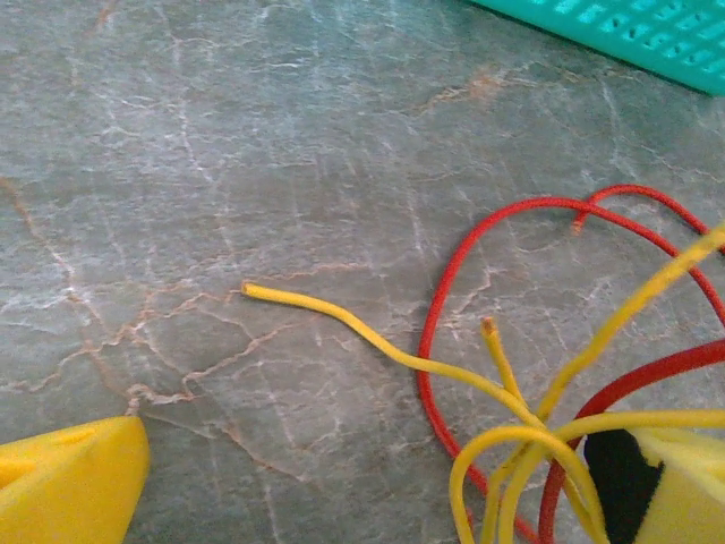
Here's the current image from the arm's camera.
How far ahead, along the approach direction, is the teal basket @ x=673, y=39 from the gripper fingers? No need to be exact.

12 cm

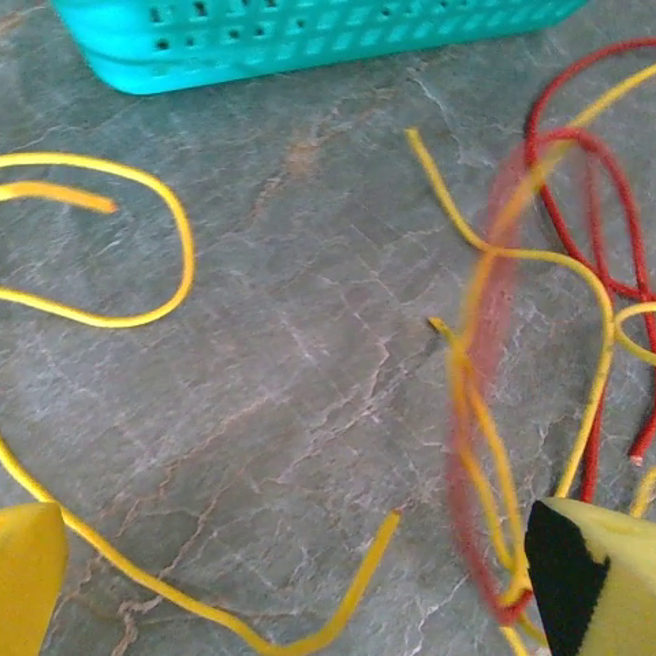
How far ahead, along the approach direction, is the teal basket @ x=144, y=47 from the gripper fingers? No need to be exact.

10 cm

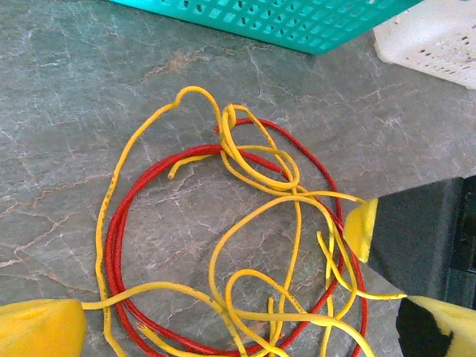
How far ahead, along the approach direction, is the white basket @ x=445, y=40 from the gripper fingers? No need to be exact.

24 cm

